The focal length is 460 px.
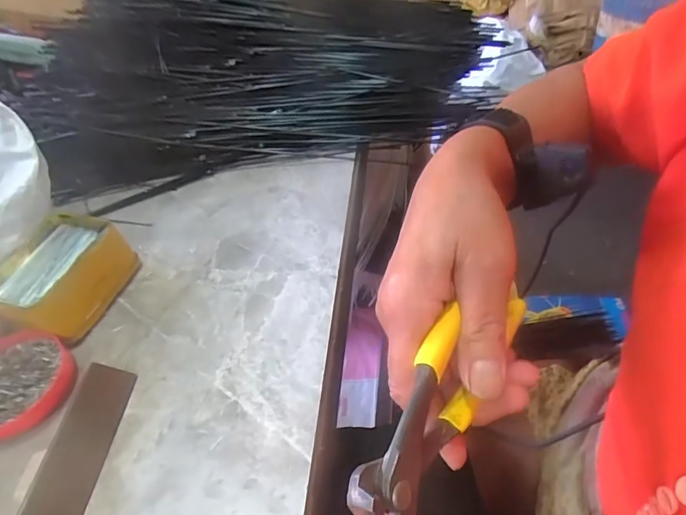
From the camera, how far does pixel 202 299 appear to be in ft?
1.46

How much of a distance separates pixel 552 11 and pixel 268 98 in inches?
57.01

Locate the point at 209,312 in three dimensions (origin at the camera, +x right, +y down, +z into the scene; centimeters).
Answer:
(-12.2, 5.2, 43.2)

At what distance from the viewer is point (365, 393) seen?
1.16 meters

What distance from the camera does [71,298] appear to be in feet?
1.38

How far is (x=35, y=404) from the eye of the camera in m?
0.38

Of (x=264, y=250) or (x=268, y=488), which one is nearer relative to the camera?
(x=268, y=488)

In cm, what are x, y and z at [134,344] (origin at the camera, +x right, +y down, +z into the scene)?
(-18.6, 7.9, 42.3)

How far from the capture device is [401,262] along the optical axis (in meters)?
0.22

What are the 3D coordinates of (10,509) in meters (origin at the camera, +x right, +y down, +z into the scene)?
(-0.239, 0.183, 0.339)

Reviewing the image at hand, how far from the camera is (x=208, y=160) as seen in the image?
0.58m

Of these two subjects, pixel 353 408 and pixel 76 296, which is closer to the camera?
pixel 76 296

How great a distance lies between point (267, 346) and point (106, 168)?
13.27 inches

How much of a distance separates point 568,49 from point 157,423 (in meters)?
1.88

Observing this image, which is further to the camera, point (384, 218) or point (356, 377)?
point (356, 377)

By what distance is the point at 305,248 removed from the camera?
1.536 ft

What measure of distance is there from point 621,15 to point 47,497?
1.74 m

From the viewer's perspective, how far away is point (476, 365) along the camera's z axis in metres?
0.20

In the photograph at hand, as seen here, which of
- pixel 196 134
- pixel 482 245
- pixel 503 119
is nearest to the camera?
pixel 482 245

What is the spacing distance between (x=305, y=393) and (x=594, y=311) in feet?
3.67

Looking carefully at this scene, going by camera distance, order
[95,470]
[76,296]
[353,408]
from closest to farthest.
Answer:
[95,470], [76,296], [353,408]

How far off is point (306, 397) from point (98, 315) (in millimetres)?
227

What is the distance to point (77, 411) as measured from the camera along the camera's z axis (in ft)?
1.17
